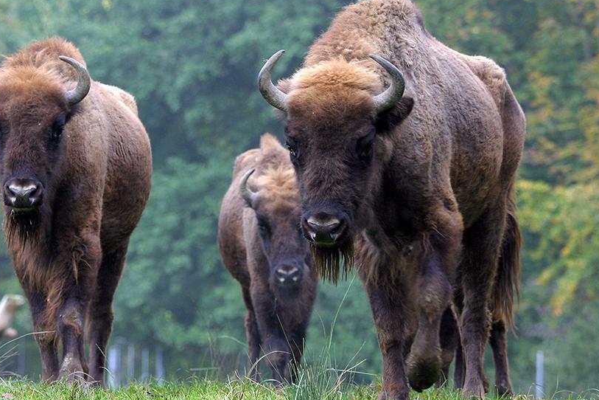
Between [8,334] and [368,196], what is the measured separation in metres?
16.6

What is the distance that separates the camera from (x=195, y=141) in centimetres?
6288

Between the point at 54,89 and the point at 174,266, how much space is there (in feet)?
129

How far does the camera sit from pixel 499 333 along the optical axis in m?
21.8

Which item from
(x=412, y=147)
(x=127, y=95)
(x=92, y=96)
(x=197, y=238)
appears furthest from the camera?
(x=197, y=238)

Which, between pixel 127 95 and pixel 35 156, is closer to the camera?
pixel 35 156

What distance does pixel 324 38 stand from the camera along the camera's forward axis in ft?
57.6

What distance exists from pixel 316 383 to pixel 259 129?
46408 millimetres

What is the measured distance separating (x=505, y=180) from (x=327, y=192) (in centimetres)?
621

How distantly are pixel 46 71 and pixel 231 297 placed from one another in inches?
1487

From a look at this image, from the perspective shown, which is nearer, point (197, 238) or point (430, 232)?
point (430, 232)

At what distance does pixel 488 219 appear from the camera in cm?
2050

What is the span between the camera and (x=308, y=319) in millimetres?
25627

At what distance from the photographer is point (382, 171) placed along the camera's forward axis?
1609 cm

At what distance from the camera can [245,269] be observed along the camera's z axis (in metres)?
29.0

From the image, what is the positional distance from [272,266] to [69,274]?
671cm

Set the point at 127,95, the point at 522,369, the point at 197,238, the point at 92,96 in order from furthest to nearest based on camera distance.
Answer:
the point at 197,238 > the point at 522,369 > the point at 127,95 > the point at 92,96

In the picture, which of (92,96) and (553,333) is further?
(553,333)

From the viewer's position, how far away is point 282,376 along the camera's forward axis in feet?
78.7

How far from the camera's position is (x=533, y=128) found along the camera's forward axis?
5366 cm

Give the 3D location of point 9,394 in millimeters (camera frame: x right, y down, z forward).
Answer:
(-1883, 1259, 14871)

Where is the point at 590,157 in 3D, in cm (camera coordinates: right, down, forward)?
(639, -93, 5051)

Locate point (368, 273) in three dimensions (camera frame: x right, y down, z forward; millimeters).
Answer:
(517, 547, 17147)
